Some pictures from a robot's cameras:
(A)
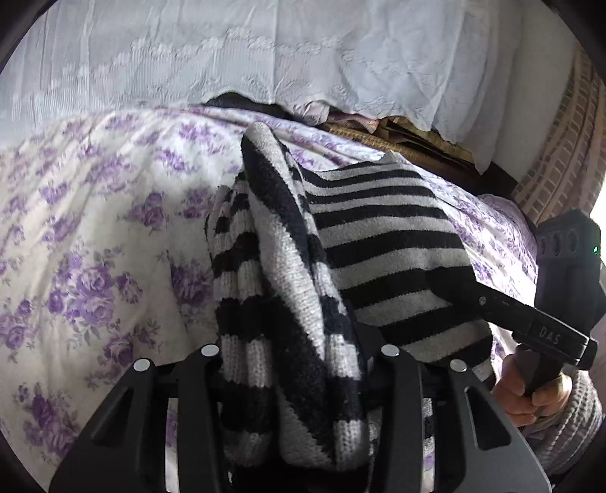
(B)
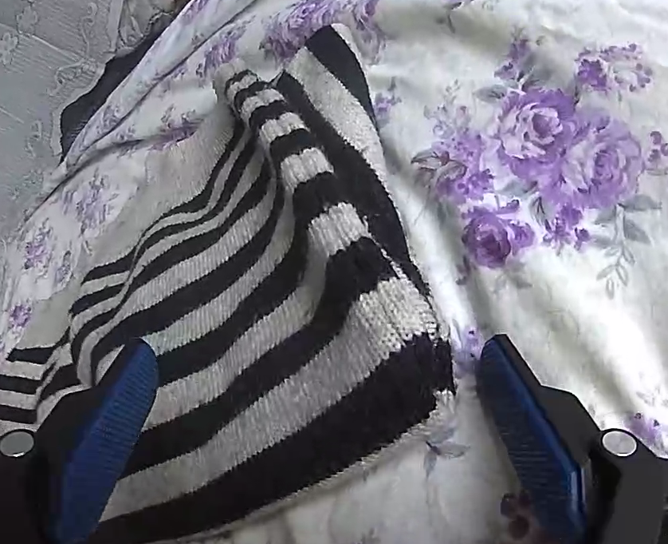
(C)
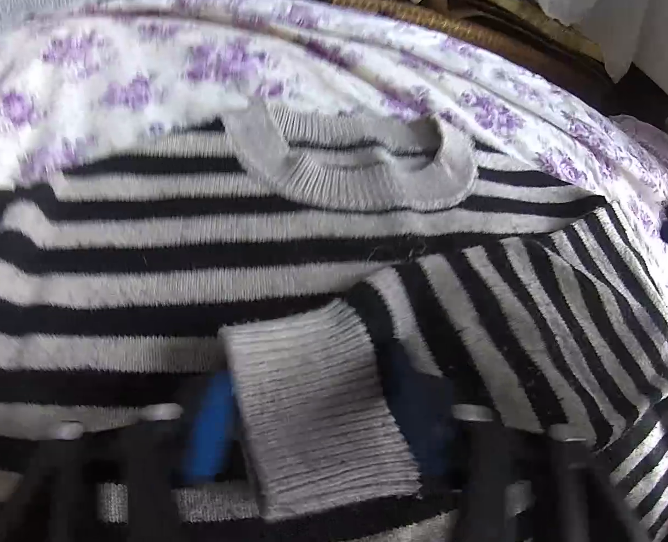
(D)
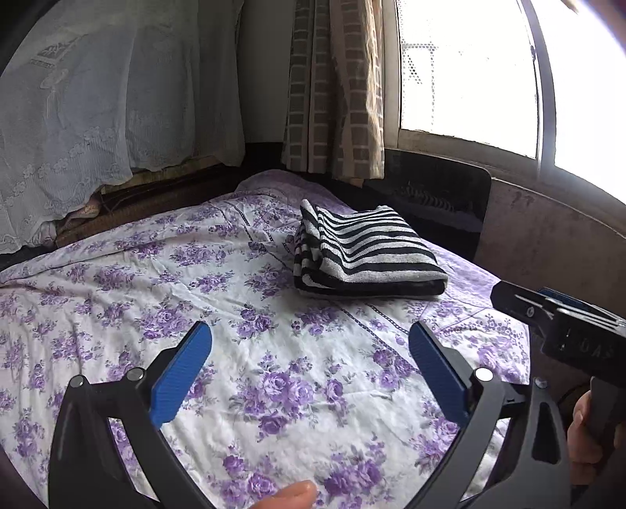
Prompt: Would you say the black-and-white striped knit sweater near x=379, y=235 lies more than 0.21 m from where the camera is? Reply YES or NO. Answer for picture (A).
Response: NO

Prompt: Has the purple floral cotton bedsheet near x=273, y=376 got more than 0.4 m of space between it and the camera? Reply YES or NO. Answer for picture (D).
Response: NO

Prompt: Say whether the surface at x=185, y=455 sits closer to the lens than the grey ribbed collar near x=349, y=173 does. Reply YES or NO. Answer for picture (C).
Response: YES

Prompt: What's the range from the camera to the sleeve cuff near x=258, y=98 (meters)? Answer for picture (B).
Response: about 0.187 m

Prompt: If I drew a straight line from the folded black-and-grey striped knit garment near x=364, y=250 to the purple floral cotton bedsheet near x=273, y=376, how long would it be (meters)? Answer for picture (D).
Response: about 0.199 m

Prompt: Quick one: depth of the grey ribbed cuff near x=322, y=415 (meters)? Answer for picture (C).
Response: about 0.097 m

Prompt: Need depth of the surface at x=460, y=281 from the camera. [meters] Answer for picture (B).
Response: about 0.122 m

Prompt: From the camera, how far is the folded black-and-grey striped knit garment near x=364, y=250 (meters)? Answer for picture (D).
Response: about 0.315 m

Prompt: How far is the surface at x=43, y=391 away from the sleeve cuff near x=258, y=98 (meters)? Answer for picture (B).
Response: about 0.260 m

